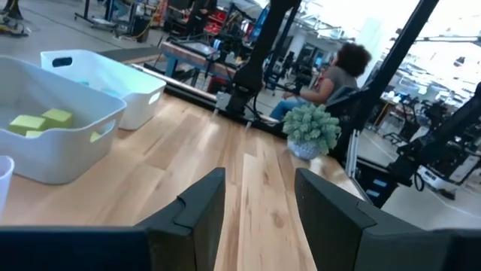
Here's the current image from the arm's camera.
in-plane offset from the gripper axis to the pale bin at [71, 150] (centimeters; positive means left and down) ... [+20.6, +5.3]
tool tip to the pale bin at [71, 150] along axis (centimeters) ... 15.7
